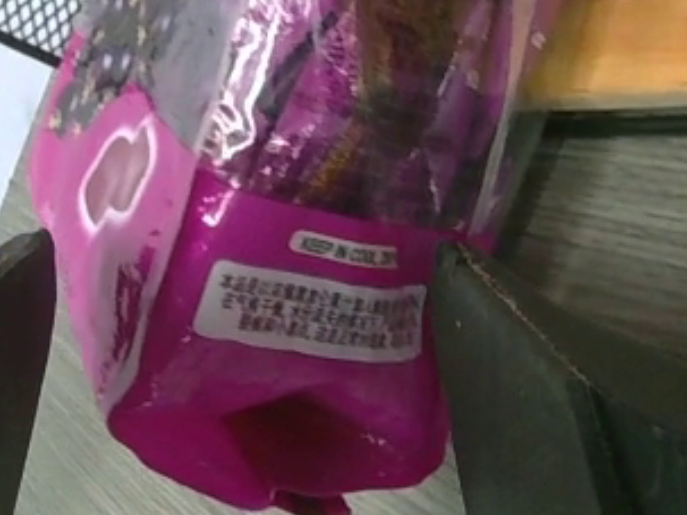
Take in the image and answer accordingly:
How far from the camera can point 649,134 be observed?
17.6 centimetres

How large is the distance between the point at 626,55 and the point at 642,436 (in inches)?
4.31

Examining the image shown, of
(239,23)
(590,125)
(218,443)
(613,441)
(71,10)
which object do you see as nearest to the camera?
(613,441)

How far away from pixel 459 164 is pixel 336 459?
0.185 feet

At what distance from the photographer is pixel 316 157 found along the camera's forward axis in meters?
0.137

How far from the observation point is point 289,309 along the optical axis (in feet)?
0.473

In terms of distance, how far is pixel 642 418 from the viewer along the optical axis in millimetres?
80

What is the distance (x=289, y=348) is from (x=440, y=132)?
44mm

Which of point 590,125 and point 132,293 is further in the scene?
point 590,125

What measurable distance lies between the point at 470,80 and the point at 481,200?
0.021 metres

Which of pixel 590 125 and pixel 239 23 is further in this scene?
pixel 590 125

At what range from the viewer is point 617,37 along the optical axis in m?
0.169

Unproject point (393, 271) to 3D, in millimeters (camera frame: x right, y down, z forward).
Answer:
(8, 2, 150)

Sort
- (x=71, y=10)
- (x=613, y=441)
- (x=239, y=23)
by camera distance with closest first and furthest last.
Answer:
(x=613, y=441), (x=239, y=23), (x=71, y=10)

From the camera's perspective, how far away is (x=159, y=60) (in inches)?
6.21

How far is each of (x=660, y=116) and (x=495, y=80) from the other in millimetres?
40

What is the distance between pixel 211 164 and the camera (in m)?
0.135

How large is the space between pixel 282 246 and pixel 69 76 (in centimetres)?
9.0

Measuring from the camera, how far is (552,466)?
95mm

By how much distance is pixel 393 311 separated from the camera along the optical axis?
0.153 m

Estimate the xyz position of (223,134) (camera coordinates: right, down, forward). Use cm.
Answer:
(-1.8, -1.9, 13.4)

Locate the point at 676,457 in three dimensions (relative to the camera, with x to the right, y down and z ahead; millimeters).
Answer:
(24, 14, 69)

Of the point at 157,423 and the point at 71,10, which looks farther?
the point at 71,10
